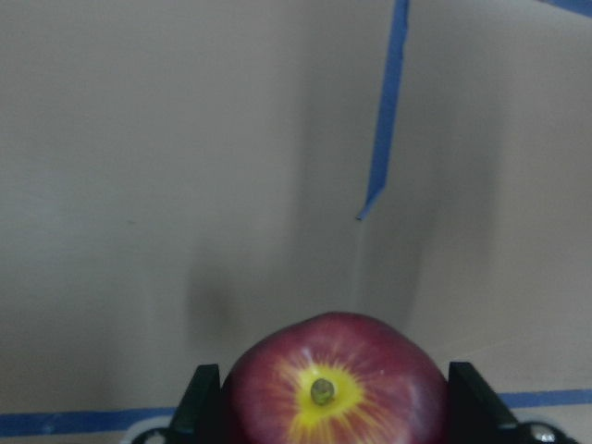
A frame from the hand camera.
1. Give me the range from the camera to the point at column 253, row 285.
About 205 millimeters from the camera.
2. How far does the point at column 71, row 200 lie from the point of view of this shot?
About 180 millimeters.
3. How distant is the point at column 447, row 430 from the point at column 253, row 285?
Straight line: 106 millimeters.
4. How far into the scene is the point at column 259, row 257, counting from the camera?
Roughly 205 millimeters.
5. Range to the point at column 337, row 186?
Somewhere near 214 millimeters.
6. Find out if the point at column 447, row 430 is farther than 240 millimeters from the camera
No.
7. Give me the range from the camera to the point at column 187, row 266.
The point at column 187, row 266 sits about 195 millimeters away.
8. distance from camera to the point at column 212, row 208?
Roughly 197 millimeters.
